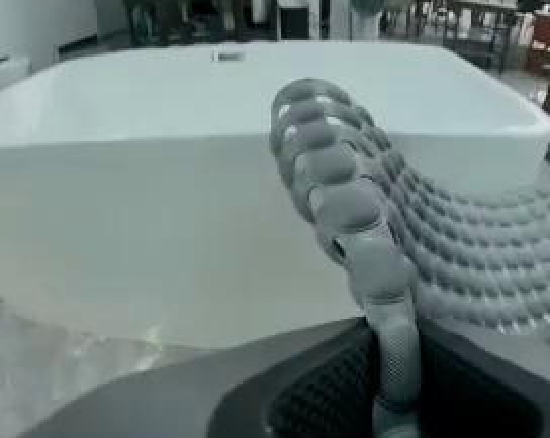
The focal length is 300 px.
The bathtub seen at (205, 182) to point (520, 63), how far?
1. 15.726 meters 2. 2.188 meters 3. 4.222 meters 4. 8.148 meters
3. 4.222 meters
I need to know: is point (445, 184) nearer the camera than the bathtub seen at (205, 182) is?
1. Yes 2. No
1. Yes
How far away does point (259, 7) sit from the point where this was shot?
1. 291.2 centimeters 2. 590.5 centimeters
1. 291.2 centimeters
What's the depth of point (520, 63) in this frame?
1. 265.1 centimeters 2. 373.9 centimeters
1. 265.1 centimeters
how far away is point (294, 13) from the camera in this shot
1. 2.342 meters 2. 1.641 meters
1. 2.342 meters
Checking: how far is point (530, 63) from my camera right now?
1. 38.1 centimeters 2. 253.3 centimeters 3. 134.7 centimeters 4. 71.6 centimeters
2. 253.3 centimeters
